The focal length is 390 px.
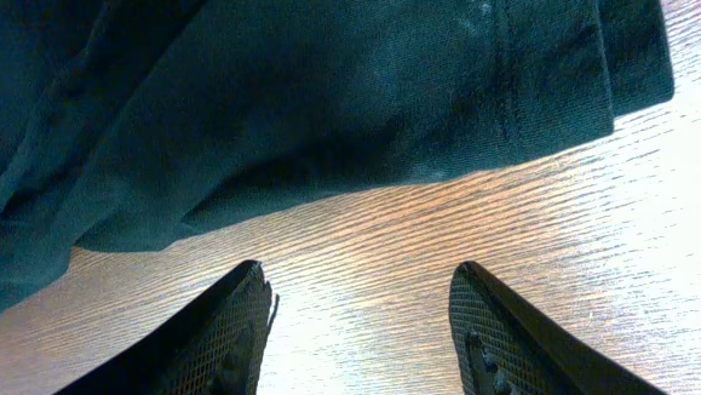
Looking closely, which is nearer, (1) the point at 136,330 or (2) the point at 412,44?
(2) the point at 412,44

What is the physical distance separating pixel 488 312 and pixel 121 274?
0.629 feet

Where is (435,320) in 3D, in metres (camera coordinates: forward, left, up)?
(0.161, -0.035, -0.051)

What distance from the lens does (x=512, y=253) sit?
14.0 cm

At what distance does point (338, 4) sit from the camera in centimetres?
12.1

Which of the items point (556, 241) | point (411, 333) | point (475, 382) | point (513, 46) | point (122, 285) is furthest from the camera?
point (122, 285)

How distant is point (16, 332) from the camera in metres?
0.256

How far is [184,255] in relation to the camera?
0.608ft

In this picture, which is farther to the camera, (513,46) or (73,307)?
(73,307)

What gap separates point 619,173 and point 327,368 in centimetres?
14.9

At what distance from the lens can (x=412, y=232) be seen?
14.8cm

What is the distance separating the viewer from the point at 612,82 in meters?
0.107

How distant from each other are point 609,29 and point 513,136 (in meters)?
0.037

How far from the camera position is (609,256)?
5.15 inches

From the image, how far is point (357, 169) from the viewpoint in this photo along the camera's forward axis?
0.138 m

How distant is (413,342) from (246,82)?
0.125m

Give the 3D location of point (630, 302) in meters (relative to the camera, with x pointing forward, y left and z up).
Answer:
(0.135, -0.099, -0.037)

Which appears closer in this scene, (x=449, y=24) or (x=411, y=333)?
(x=449, y=24)

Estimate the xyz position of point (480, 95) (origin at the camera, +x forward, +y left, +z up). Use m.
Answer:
(0.116, -0.039, 0.031)

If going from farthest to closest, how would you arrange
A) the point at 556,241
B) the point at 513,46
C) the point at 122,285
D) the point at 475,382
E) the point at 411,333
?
the point at 122,285 → the point at 411,333 → the point at 556,241 → the point at 513,46 → the point at 475,382

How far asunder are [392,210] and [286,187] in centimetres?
4.1

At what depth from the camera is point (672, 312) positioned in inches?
5.21

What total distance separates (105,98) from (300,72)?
0.288 ft
